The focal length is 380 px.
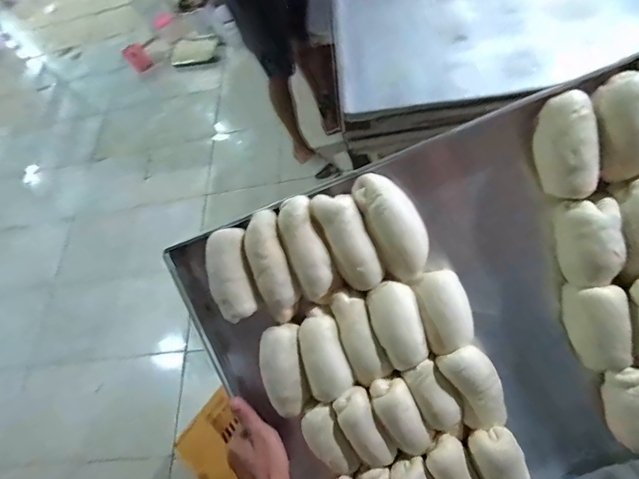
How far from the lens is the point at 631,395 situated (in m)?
0.395

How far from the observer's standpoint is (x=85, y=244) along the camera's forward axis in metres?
2.170

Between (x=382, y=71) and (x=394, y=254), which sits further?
(x=382, y=71)

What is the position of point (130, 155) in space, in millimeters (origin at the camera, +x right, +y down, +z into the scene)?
(-1124, -505, 2376)

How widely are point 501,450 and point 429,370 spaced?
11.9 centimetres

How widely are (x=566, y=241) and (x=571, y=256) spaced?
17 millimetres

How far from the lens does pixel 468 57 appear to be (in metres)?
0.769

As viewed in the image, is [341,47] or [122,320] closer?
[341,47]

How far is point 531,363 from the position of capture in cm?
52.3

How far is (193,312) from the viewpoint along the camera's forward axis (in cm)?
47.3

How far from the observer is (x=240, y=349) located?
20.11 inches

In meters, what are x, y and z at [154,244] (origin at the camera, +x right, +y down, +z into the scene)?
(-0.941, 0.029, 2.272)

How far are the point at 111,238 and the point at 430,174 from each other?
212.1 cm

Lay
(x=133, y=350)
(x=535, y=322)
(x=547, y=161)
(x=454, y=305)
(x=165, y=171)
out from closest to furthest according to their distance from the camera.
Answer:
(x=547, y=161) < (x=454, y=305) < (x=535, y=322) < (x=133, y=350) < (x=165, y=171)

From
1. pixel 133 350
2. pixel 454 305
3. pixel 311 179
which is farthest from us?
pixel 133 350

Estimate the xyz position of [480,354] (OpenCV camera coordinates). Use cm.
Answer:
(18.5, 13.2, 42.4)

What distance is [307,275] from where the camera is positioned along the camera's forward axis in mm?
429

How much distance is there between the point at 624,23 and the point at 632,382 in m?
0.692

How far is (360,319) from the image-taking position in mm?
438

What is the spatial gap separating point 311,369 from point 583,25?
2.689 feet

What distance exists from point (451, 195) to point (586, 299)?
0.762 feet

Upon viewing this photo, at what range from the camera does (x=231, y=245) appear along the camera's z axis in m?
0.438

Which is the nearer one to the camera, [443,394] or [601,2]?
[443,394]
